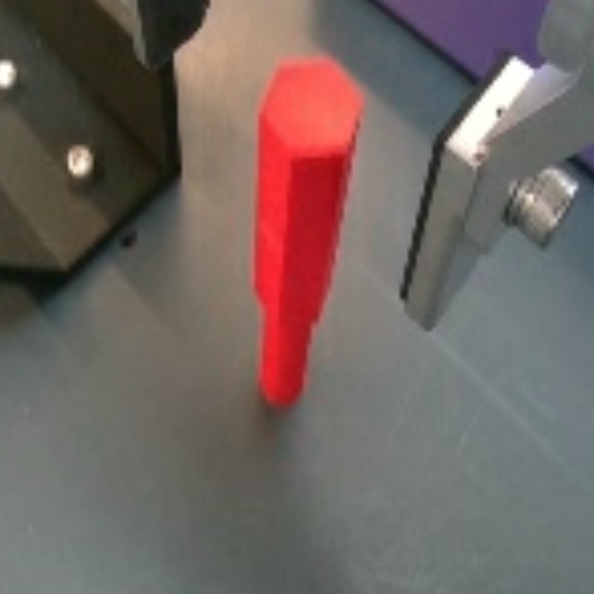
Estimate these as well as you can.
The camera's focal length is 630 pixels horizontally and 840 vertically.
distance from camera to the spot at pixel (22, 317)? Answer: The depth is 9 inches.
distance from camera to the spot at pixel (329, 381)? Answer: The depth is 9 inches.
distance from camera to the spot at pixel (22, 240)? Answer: The depth is 8 inches.
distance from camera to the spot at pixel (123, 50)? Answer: The depth is 9 inches.
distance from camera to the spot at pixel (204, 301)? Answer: The depth is 9 inches.
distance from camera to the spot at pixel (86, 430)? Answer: The depth is 8 inches.
